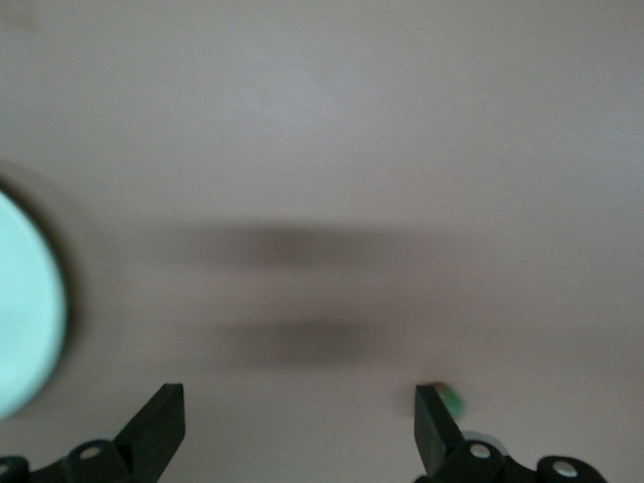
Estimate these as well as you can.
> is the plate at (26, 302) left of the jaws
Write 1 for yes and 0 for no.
1
